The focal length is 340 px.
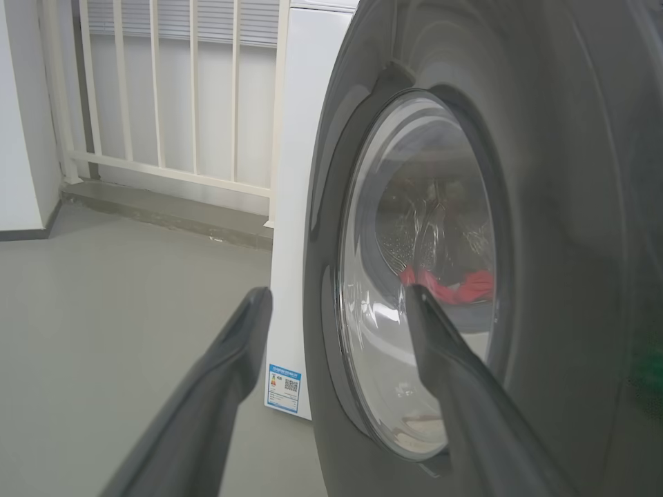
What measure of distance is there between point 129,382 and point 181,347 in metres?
0.13

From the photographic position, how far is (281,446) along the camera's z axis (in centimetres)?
63.5

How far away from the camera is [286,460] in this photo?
2.016ft

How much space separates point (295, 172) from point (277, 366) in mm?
374

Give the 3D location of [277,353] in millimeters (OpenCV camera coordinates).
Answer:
(-99, 196, 632)

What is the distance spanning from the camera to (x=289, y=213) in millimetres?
512

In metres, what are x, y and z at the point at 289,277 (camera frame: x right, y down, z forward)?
(-0.067, 0.047, 0.550)

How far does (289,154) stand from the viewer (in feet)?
1.60

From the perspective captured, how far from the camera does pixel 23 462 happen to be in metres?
0.55

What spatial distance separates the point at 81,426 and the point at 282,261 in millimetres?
505

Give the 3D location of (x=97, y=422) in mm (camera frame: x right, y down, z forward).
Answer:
(-444, 331, 636)

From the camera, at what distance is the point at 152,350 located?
822 millimetres

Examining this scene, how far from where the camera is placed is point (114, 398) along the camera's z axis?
689 millimetres

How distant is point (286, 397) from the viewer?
0.68 metres

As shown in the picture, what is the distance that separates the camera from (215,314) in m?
0.93
